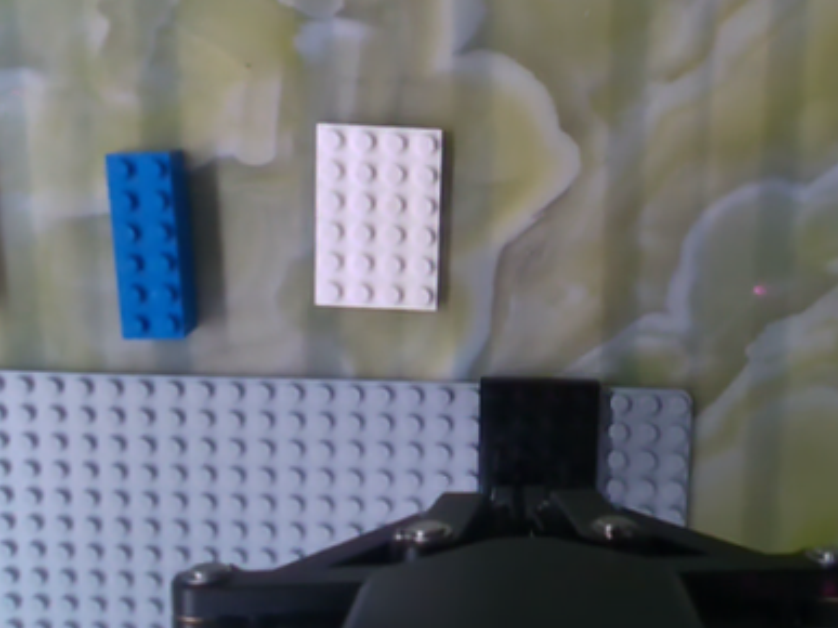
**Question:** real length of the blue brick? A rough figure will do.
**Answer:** 47 mm

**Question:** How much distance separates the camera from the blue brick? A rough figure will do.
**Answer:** 245 mm

